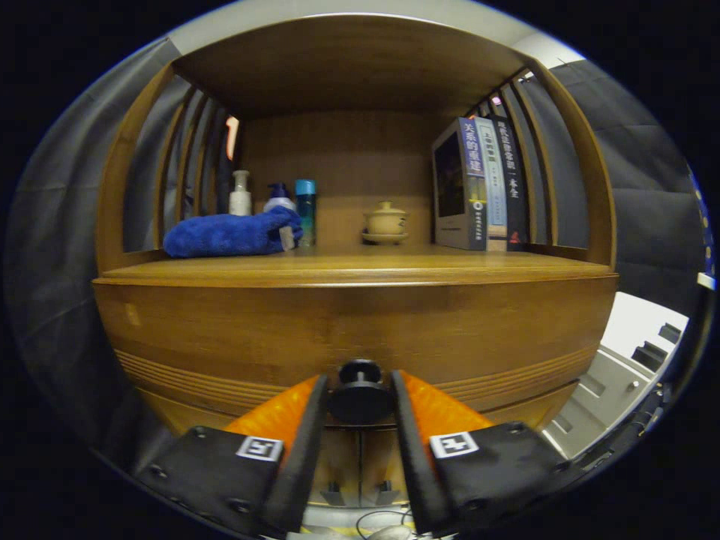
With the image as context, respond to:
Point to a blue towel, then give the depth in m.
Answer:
(229, 234), 0.264 m

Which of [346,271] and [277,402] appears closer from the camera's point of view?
[277,402]

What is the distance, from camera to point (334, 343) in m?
0.156

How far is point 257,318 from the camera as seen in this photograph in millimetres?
153

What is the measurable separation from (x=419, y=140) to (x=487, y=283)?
19.78 inches

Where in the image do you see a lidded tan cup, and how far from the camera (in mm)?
(385, 222), 426 mm

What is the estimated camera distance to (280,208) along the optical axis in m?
0.383

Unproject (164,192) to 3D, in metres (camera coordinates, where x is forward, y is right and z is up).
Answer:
(0.256, -0.286, 0.136)

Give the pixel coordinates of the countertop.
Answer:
(351,268)

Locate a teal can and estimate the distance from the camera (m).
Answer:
(305, 210), 0.458 m

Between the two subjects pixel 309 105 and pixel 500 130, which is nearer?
pixel 500 130

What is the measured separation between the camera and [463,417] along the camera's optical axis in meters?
0.080

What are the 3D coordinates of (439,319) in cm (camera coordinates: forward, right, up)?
(15.9, 5.4, -3.9)

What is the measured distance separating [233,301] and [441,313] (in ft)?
0.468

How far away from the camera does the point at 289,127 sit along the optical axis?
1.583ft

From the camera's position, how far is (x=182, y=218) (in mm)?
314

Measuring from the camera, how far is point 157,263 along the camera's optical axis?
232 mm

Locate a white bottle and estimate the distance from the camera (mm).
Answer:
(239, 193), 455 mm

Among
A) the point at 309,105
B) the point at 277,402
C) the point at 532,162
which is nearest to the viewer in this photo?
the point at 277,402

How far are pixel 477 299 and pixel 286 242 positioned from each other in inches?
10.93

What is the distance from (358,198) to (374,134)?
19.1cm

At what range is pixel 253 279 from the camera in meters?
0.157
